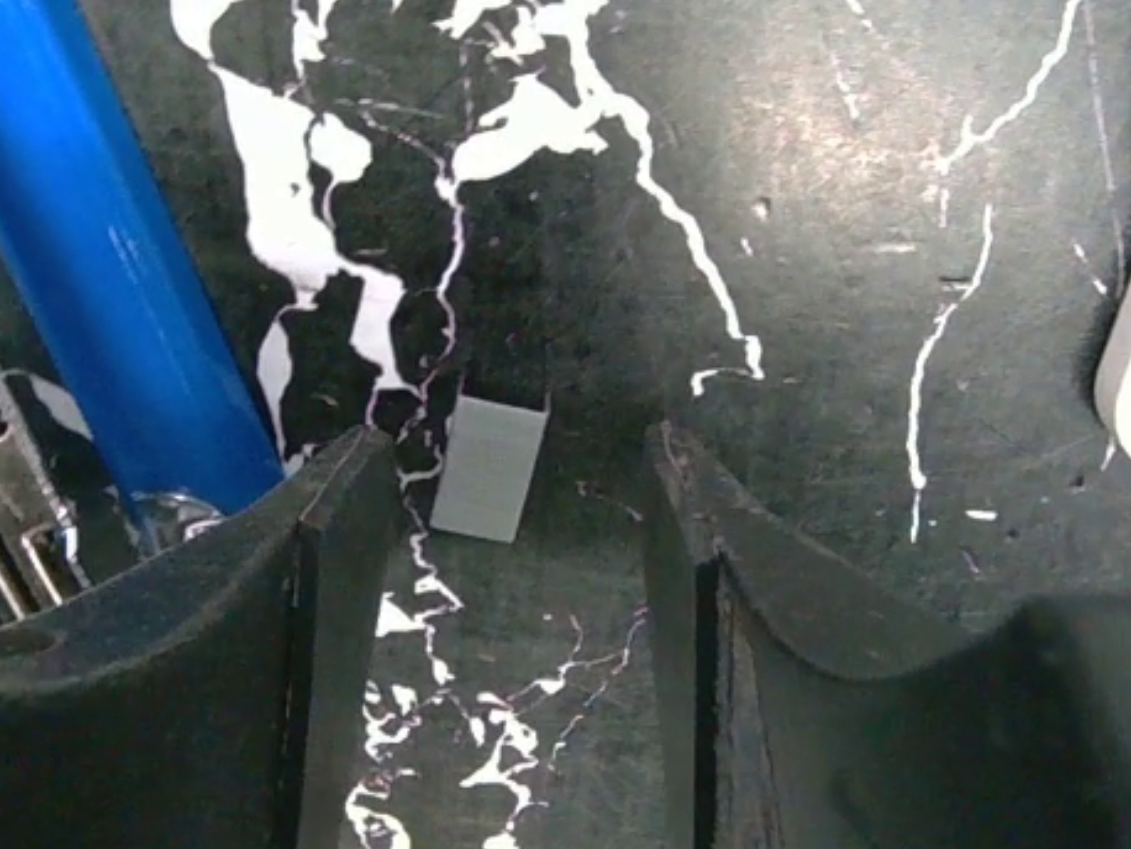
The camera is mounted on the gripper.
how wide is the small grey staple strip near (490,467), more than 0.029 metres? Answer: no
